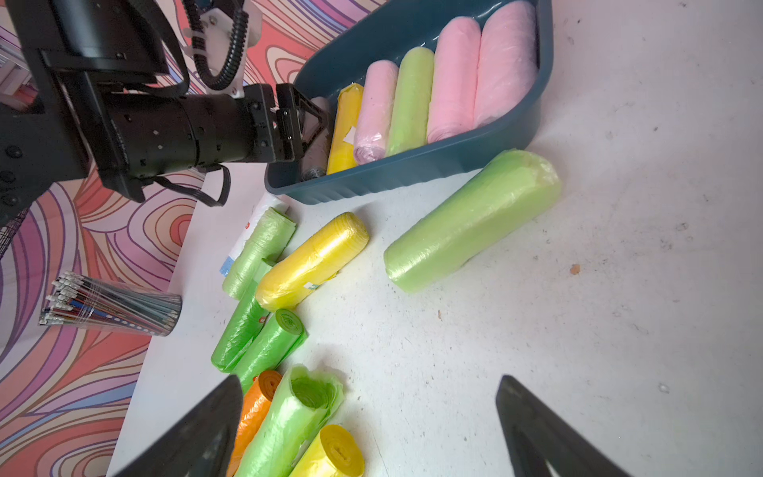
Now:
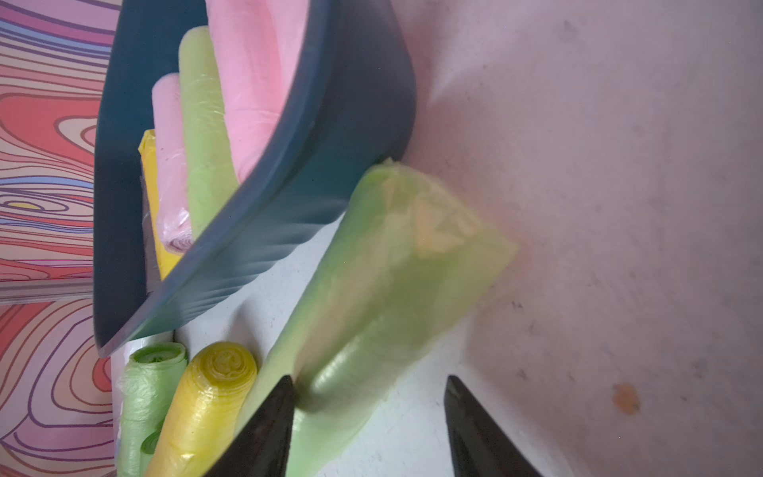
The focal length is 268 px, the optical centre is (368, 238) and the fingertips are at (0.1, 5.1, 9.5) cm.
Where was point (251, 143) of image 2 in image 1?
[450, 118]
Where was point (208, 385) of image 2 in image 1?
[352, 227]
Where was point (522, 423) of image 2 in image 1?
[529, 275]
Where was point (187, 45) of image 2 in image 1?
[413, 55]
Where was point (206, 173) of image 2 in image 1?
[410, 122]
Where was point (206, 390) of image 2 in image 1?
[351, 229]
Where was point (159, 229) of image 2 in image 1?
[357, 138]
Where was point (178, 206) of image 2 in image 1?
[376, 131]
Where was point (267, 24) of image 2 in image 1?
[473, 71]
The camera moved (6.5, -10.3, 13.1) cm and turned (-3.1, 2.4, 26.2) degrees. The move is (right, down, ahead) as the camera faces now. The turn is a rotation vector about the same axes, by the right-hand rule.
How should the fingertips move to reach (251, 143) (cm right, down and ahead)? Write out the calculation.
Match in image 1: (450, 118)
Lens distortion: small
Without the rotation = (450, 118) rotated by (3.1, -2.4, -26.2) degrees = (375, 79)
Disparity in x = 375 - 251 = 124 px
Pixels from centre = 375 - 368 = 7 px
Depth = (focal length * move right - pixels from centre * move ahead) / disparity = (268 * 6.5 - 7 * 13.1) / 124 = (1742 - 91.7) / 124 = 1650.3 / 124 = 13.3 cm
Right of the camera ≈ -5.8 cm
Down from the camera ≈ -4.4 cm
Offset = (right, down, depth) - fingertips = (-5.8, -4.4, 13.3) - (0.1, 5.1, 9.5) = (-5.9, -9.5, 3.8) cm
Between the fingers? no
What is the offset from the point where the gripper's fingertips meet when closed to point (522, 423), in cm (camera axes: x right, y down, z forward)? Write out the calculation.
Match in image 1: (529, 275)
Lens distortion: small
Without the rotation = (529, 275) rotated by (3.1, -2.4, -26.2) degrees = (511, 190)
Disparity in y = 190 - 423 = -233 px
Pixels from centre = 190 - 238 = -48 px
Depth = (focal length * move down - pixels from centre * move ahead) / disparity = (268 * (-10.3) - (-48) * 13.1) / (-233) = (-2760.4 - (-628.8)) / (-233) = -2131.6 / (-233) = 9.1 cm
Right of the camera ≈ 5.3 cm
Down from the camera ≈ 5.9 cm
Offset = (right, down, depth) - fingertips = (5.3, 5.9, 9.1) - (0.1, 5.1, 9.5) = (5.2, 0.8, -0.4) cm
Between the fingers? no
